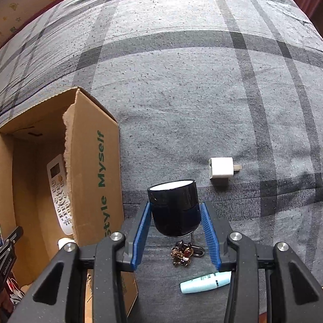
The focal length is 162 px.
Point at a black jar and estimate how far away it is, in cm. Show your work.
Pixel: (174, 207)
Opposite edges: (152, 213), (199, 205)
Span in pixels = sqrt((199 - 152)^2 + (213 - 205)^2) = 48 px
Real span ≈ 3.6 cm
Depth = focal length * real span / span in pixels = 162 * 3.6 / 48 = 12.2 cm
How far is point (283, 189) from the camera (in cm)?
20.9
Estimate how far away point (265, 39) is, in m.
0.233
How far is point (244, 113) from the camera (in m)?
0.225
